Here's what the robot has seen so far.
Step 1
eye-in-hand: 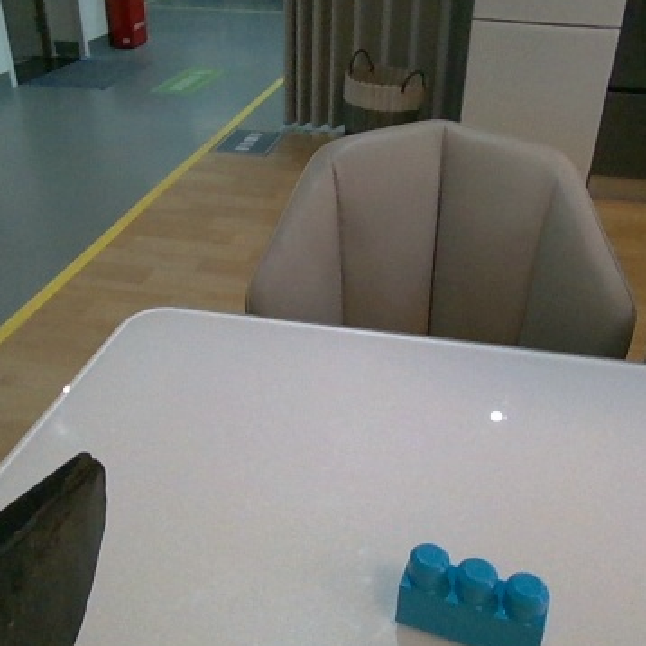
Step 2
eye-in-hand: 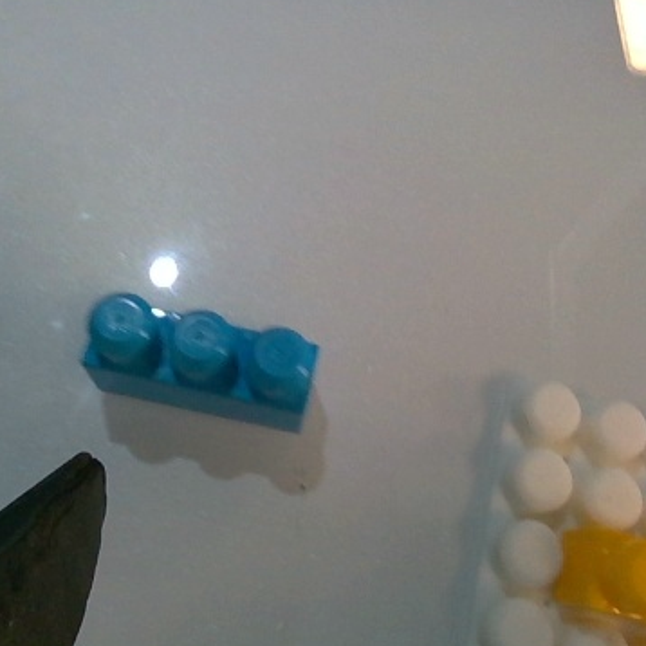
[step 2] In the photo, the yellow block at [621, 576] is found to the right of the gripper.
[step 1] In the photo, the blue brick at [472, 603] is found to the right of the gripper.
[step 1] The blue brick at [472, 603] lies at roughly 18 in from the camera.
